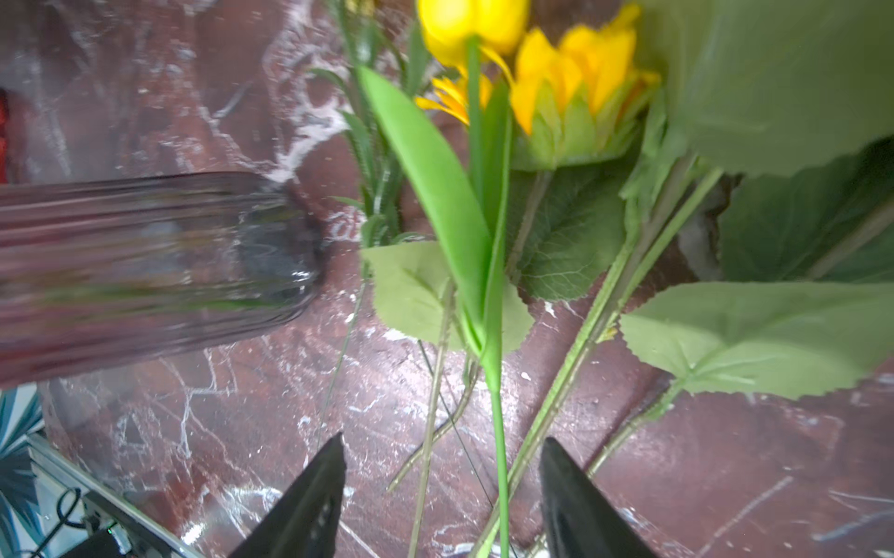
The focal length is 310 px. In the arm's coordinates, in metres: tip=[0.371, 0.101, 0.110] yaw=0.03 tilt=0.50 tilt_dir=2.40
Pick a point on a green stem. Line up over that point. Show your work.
Green stem: at (445, 326)
Going straight down, the gripper lands at: (501, 347)
Gap right in the picture ~ -0.022 m
Gap up in the picture ~ 0.018 m
Picture right, in the arm's axes = (cos(yaw), sin(yaw)) = (cos(0.03), sin(0.03)) = (1.000, 0.030)
Picture up, in the arm's axes = (-sin(yaw), cos(yaw)) = (-0.030, 1.000)
Move = gap right * picture right + gap up * picture up = -0.022 * (1.000, 0.030) + 0.018 * (-0.030, 1.000) = (-0.023, 0.017) m
Target = tip + move = (0.371, 0.101) + (-0.023, 0.017) = (0.348, 0.118) m
Distance to move = sqrt((-0.023)**2 + 0.017**2) = 0.029 m
Lined up already (within 0.02 m)? 0.029 >= 0.02, so no
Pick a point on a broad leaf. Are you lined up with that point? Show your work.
Broad leaf: at (787, 219)
Going straight down, the gripper lands at: (501, 347)
Gap right in the picture ~ 0.107 m
Gap up in the picture ~ 0.068 m
Picture right, in the arm's axes = (cos(yaw), sin(yaw)) = (cos(0.03), sin(0.03)) = (1.000, 0.030)
Picture up, in the arm's axes = (-sin(yaw), cos(yaw)) = (-0.030, 1.000)
Move = gap right * picture right + gap up * picture up = 0.107 * (1.000, 0.030) + 0.068 * (-0.030, 1.000) = (0.105, 0.071) m
Target = tip + move = (0.371, 0.101) + (0.105, 0.071) = (0.476, 0.172) m
Distance to move = sqrt(0.105**2 + 0.071**2) = 0.127 m
Lined up (within 0.02 m)? 0.127 >= 0.02, so no
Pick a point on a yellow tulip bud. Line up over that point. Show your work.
Yellow tulip bud: at (454, 20)
Going straight down, the gripper lands at: (501, 347)
Gap right in the picture ~ -0.002 m
Gap up in the picture ~ 0.121 m
Picture right, in the arm's axes = (cos(yaw), sin(yaw)) = (cos(0.03), sin(0.03)) = (1.000, 0.030)
Picture up, in the arm's axes = (-sin(yaw), cos(yaw)) = (-0.030, 1.000)
Move = gap right * picture right + gap up * picture up = -0.002 * (1.000, 0.030) + 0.121 * (-0.030, 1.000) = (-0.006, 0.121) m
Target = tip + move = (0.371, 0.101) + (-0.006, 0.121) = (0.365, 0.222) m
Distance to move = sqrt((-0.006)**2 + 0.121**2) = 0.121 m
Lined up already (within 0.02 m)? 0.121 >= 0.02, so no
